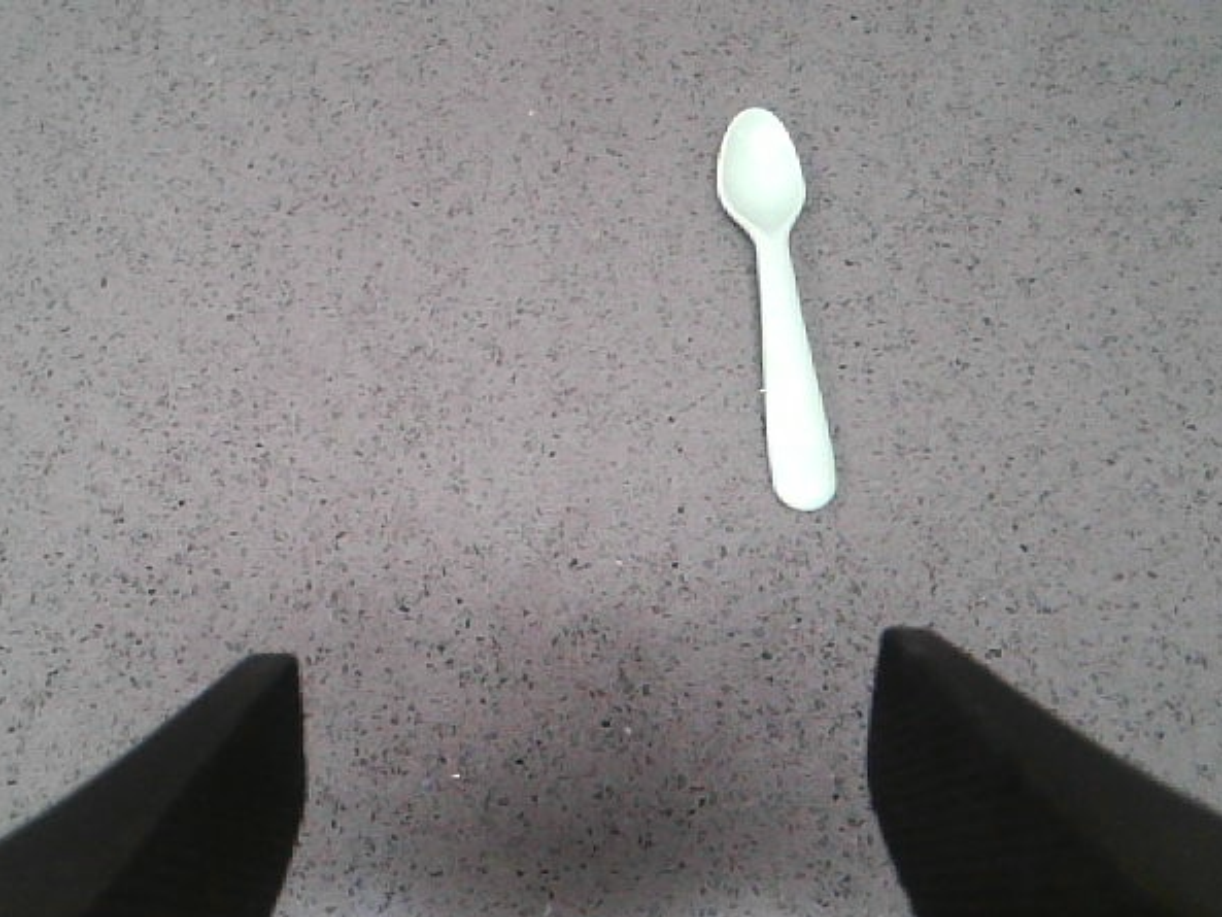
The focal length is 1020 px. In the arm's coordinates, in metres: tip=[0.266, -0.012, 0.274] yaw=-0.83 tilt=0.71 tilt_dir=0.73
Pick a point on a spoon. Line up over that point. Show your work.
Spoon: at (759, 174)
Spot straight below the gripper: (558, 766)
Gap right in the picture ≈ 0.072 m
Gap up in the picture ≈ 0.212 m
Picture right, in the arm's axes = (cos(yaw), sin(yaw)) = (cos(-0.83), sin(-0.83)) = (0.675, -0.738)
Picture up, in the arm's axes = (-sin(yaw), cos(yaw)) = (0.738, 0.675)
Move = gap right · picture right + gap up · picture up = 0.072 · (0.675, -0.738) + 0.212 · (0.738, 0.675) = (0.205, 0.090) m
New position = tip + move = (0.266, -0.012) + (0.205, 0.090) = (0.471, 0.078) m
Distance to move = √(0.205² + 0.090²) = 0.224 m
Lined up before the move (within 0.02 m)? 0.224 ≥ 0.02, so no
